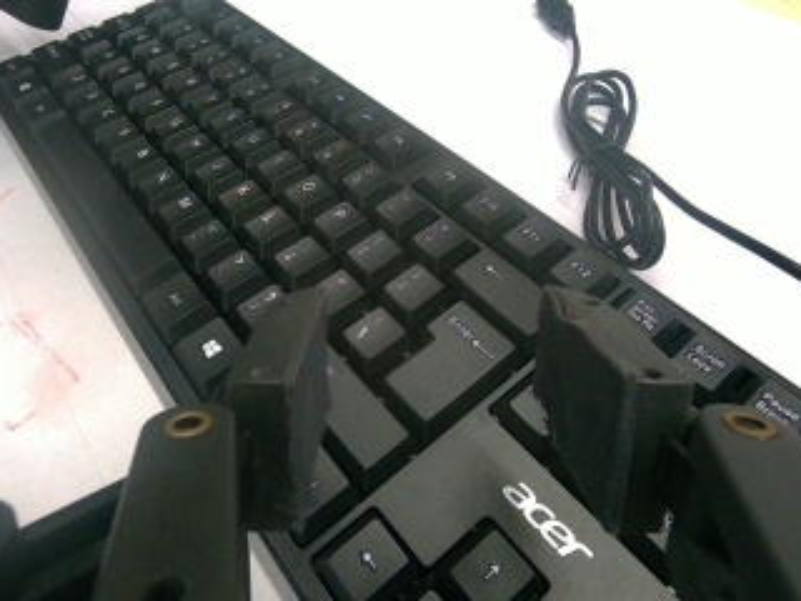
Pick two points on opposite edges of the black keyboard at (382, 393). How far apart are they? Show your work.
Physical size ~ 12.9 cm
Opposite edges: (272, 555), (517, 197)
Apparent size = sqrt((517 - 272)**2 + (555 - 197)**2) = 434 px
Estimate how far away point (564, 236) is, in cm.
17.4
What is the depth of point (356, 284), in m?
0.16
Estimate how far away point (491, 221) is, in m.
0.17
